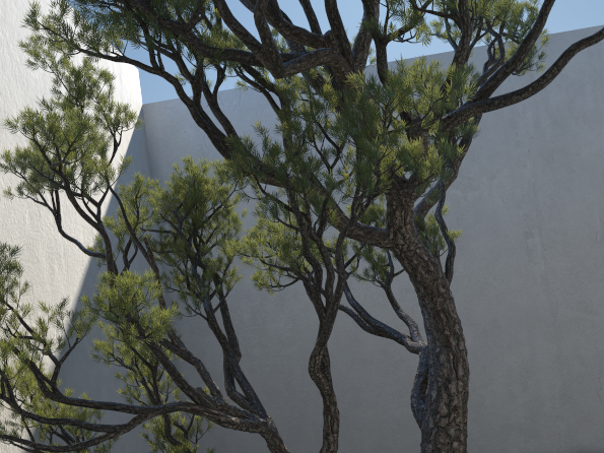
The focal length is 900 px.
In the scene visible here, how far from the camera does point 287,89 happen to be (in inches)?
108

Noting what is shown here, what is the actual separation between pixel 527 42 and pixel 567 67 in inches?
150

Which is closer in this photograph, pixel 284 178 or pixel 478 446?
pixel 284 178

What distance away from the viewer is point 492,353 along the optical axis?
5.88m

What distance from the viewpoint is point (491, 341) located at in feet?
19.3

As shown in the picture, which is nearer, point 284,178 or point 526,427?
point 284,178

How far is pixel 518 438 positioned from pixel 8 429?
3.52m

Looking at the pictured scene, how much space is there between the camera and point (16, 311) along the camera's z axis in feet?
8.55

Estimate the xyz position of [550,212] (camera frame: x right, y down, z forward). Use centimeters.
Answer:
(161, -8, 594)

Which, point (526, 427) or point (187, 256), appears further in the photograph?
point (526, 427)

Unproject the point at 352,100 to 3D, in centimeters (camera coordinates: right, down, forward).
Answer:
(15, -39, 282)

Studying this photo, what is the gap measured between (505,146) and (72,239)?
11.6 feet

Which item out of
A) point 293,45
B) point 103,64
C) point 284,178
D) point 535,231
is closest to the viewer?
point 284,178

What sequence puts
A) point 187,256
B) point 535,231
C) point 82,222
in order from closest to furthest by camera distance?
point 187,256 < point 82,222 < point 535,231

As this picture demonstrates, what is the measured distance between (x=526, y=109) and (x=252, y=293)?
7.12ft

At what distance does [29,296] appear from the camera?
3.89m

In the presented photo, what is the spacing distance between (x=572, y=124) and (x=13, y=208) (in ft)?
12.2

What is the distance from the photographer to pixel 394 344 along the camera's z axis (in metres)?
5.96

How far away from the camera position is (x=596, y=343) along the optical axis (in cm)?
582

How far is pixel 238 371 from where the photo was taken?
10.9ft

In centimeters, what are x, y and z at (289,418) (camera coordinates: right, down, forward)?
(-8, 130, 599)

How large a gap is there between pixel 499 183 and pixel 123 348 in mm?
3352

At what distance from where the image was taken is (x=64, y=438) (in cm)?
323
